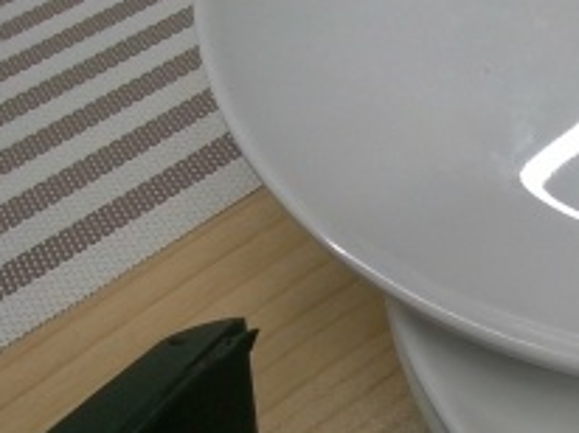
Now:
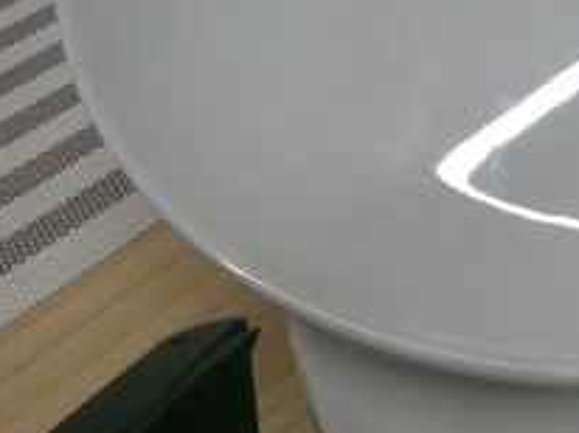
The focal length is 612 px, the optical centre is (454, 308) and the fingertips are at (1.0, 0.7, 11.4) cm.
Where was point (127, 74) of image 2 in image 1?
[251, 48]
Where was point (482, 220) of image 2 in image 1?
[548, 221]
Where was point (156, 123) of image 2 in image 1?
[277, 93]
